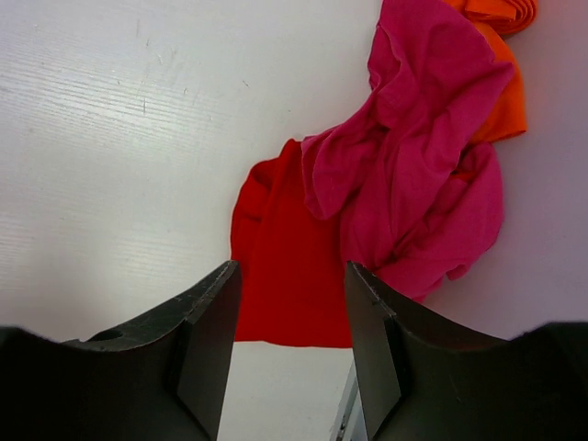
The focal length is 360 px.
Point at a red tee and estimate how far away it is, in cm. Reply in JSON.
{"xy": [276, 257], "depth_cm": 33.4}
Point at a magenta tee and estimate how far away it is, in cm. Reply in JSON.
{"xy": [413, 165], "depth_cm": 29.9}
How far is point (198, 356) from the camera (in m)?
0.090
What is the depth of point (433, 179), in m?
0.300
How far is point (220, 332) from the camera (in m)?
0.113
